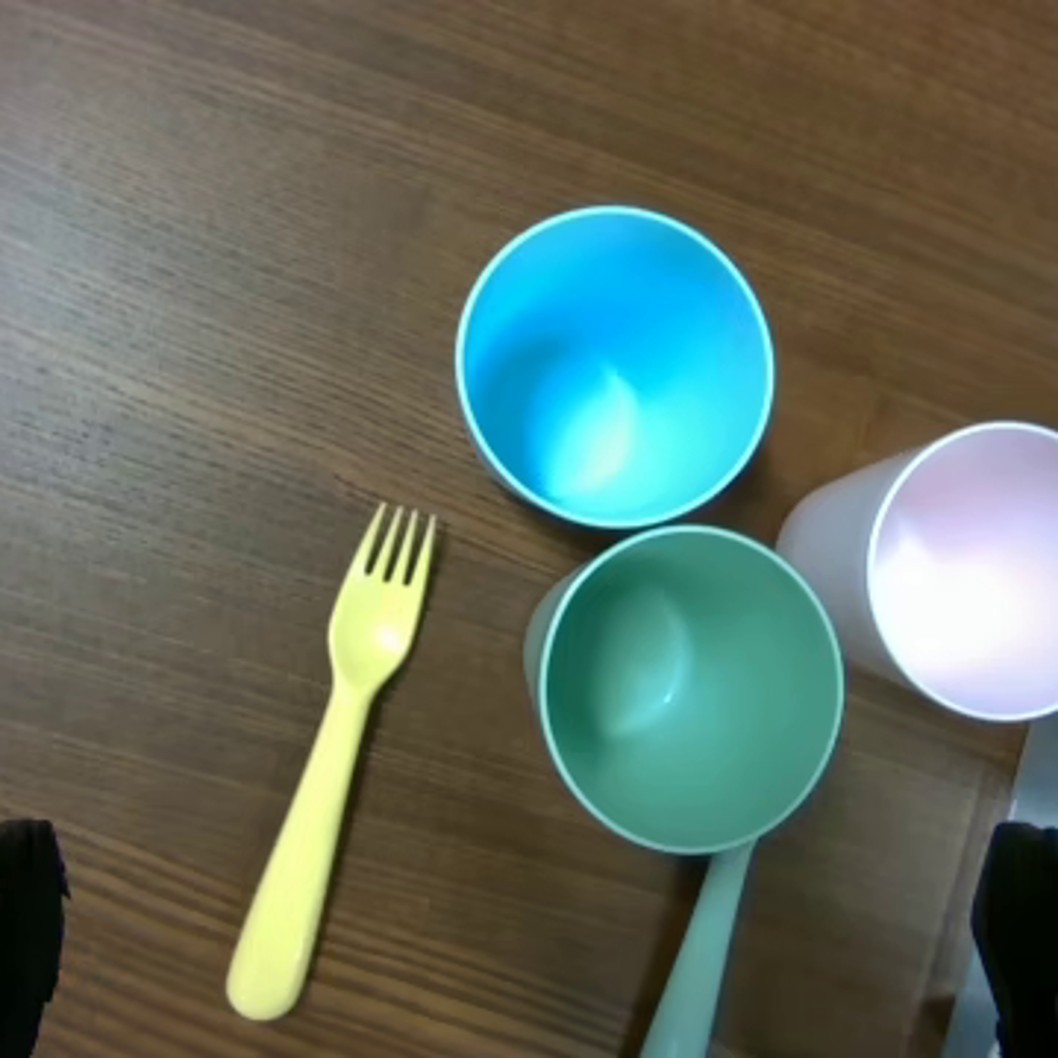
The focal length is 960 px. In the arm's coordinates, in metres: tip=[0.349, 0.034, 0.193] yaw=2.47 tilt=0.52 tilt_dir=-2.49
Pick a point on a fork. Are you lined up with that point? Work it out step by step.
Fork: at (383, 589)
Where the gripper would land: (427, 665)
Offset right in the image: about -0.014 m
Offset up in the image: about 0.024 m
Image right, in the arm's axes = (cos(yaw), sin(yaw)) = (cos(2.47), sin(2.47)) = (-0.783, 0.622)
Image up, in the arm's axes = (-sin(yaw), cos(yaw)) = (-0.622, -0.783)
Move = offset right * image right + offset up * image up = -0.014 * (-0.783, 0.622) + 0.024 * (-0.622, -0.783) = (-0.004, -0.028) m
New position = tip + move = (0.349, 0.034) + (-0.004, -0.028) = (0.345, 0.006) m
Distance to move = sqrt((-0.004)^2 + (-0.028)^2) = 0.028 m
Lined up (within 0.02 m)? 0.028 >= 0.02, so no
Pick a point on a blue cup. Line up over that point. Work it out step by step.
Blue cup: at (612, 327)
Where the gripper would land: (427, 665)
Offset right in the image: about 0.053 m
Offset up in the image: about 0.104 m
Image right, in the arm's axes = (cos(yaw), sin(yaw)) = (cos(2.47), sin(2.47)) = (-0.783, 0.622)
Image up, in the arm's axes = (-sin(yaw), cos(yaw)) = (-0.622, -0.783)
Move = offset right * image right + offset up * image up = 0.053 * (-0.783, 0.622) + 0.104 * (-0.622, -0.783) = (-0.106, -0.048) m
New position = tip + move = (0.349, 0.034) + (-0.106, -0.048) = (0.243, -0.014) m
Distance to move = sqrt((-0.106)^2 + (-0.048)^2) = 0.116 m
Lined up already (within 0.02 m)? 0.116 >= 0.02, so no
